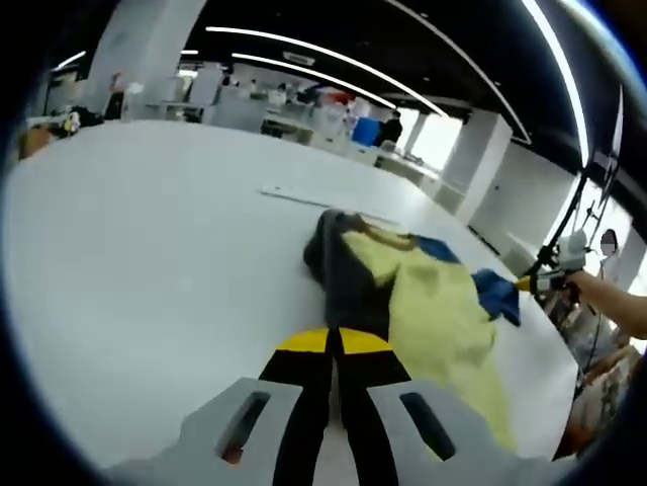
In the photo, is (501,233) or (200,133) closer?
(200,133)

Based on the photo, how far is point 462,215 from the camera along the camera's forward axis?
372.0 centimetres

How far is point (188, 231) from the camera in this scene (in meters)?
0.20

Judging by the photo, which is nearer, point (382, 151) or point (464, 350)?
point (464, 350)

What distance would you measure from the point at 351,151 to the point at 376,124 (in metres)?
0.55

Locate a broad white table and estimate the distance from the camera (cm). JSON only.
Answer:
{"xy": [152, 252], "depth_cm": 15.3}

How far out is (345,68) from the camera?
480.0 centimetres

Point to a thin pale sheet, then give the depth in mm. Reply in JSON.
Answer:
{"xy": [303, 194], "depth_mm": 388}

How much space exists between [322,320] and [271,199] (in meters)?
0.22

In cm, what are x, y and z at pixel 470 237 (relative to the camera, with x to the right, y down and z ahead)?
(48.2, 0.0, 63.6)

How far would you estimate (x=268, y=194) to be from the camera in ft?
1.12

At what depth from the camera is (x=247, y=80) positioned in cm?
451.9

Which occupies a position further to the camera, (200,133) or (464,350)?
(200,133)

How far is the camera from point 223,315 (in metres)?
0.14

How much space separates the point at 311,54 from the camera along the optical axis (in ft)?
13.77

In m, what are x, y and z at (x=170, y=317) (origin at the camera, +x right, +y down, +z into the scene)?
(-0.120, 0.059, 0.117)

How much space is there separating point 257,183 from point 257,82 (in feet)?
20.90

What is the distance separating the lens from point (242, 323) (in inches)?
5.65

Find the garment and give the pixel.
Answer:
(425, 304)

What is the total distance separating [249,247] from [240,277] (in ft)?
0.15
